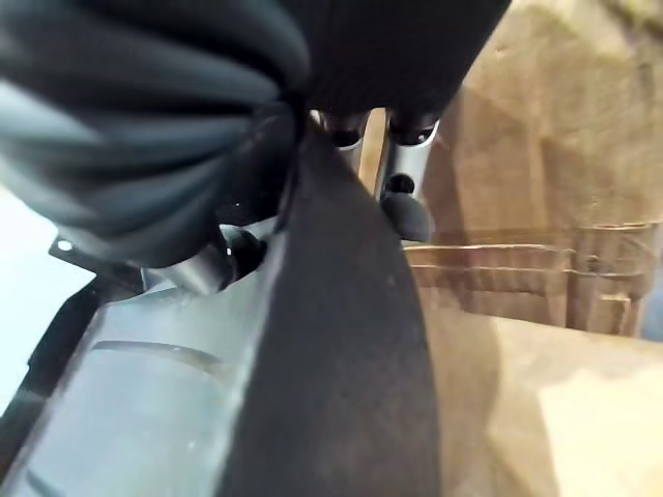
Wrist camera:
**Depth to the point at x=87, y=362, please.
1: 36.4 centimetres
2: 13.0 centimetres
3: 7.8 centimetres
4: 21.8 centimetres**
2

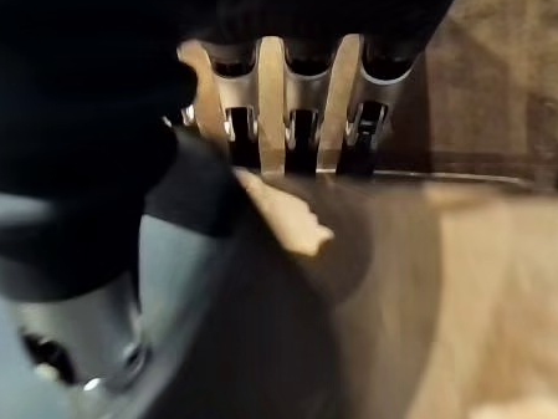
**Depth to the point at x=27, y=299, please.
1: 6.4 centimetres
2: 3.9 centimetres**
1

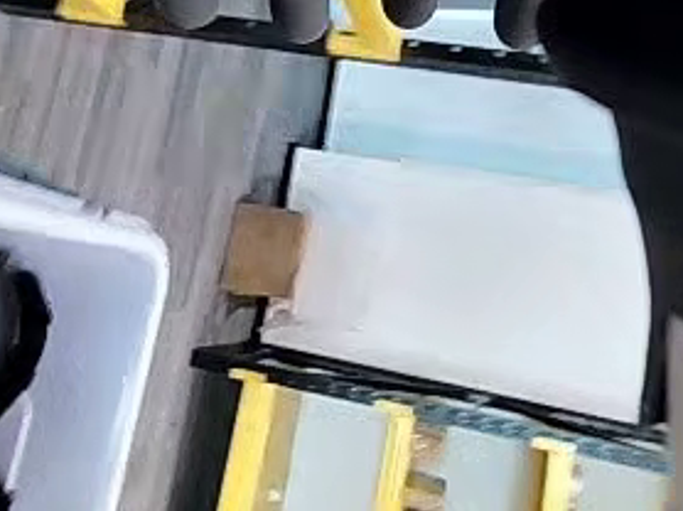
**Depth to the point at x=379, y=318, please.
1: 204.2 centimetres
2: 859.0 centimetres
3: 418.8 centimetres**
1

